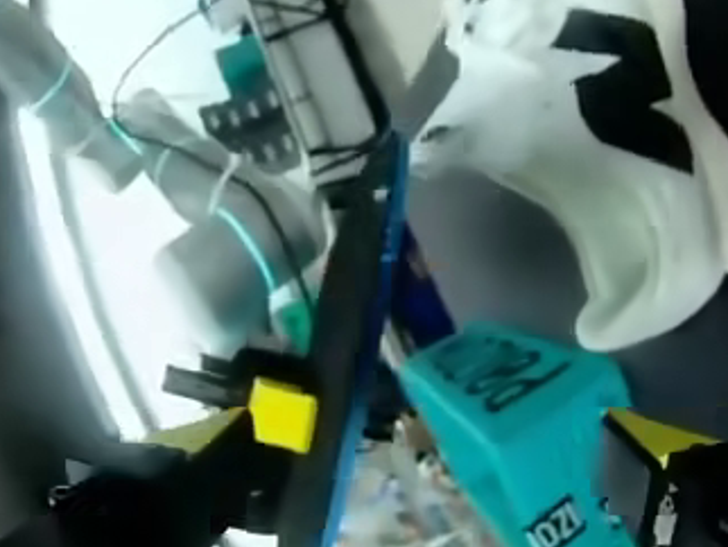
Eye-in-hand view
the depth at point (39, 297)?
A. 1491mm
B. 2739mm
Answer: B
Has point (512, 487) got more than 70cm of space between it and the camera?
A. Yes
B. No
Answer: B
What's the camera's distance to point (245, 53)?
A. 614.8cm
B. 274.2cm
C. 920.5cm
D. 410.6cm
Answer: B
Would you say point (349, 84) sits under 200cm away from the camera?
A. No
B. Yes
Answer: A
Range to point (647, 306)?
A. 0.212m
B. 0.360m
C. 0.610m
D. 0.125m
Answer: A
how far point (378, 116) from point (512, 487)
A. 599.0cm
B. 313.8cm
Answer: B
